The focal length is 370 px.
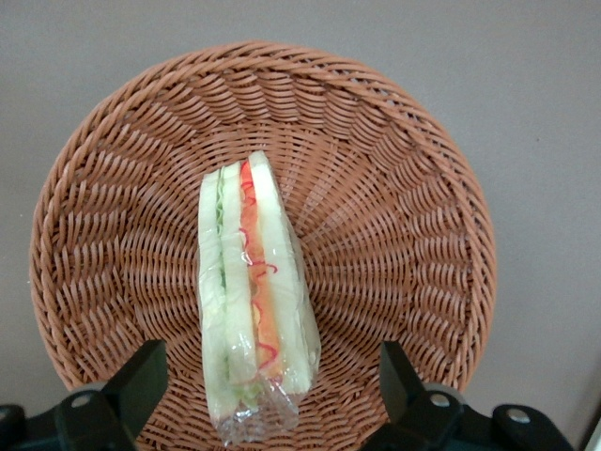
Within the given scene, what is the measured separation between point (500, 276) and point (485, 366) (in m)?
0.07

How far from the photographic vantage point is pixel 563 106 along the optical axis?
0.26 metres

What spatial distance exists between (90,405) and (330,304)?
0.607 ft

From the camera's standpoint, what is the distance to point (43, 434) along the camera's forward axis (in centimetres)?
9.8

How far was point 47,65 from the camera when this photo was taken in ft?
0.86

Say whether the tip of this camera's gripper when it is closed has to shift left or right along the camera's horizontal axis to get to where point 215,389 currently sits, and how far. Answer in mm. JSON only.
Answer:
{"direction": "left", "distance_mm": 26}

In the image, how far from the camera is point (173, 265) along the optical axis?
26.9 centimetres

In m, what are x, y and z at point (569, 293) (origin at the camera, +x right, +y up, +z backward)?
(0.209, -0.049, -0.283)

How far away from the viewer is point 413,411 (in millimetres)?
100

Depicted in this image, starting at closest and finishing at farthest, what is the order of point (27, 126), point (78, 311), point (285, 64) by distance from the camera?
point (285, 64) < point (78, 311) < point (27, 126)

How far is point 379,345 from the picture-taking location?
0.28 metres

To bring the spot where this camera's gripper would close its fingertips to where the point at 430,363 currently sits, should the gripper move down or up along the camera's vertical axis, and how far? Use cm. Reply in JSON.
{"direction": "down", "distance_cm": 3.7}

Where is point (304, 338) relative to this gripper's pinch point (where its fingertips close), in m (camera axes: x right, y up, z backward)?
(0.013, 0.000, -0.013)

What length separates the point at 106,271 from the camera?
265 millimetres

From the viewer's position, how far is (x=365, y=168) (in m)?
0.26

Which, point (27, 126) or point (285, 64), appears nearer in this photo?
point (285, 64)

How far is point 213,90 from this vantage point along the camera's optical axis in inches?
8.78

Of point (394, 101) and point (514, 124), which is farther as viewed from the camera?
point (514, 124)

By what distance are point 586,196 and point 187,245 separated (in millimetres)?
300

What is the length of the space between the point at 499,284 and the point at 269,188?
0.20m

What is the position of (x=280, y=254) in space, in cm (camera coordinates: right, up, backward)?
(-1.2, -1.2, -19.1)

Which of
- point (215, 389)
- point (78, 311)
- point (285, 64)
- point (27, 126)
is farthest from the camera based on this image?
point (27, 126)

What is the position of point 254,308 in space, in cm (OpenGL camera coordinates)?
(-2.3, -3.7, -17.4)

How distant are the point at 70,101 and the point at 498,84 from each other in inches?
12.29

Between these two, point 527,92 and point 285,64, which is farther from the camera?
point 527,92

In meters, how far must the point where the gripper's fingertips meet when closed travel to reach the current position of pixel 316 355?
0.04
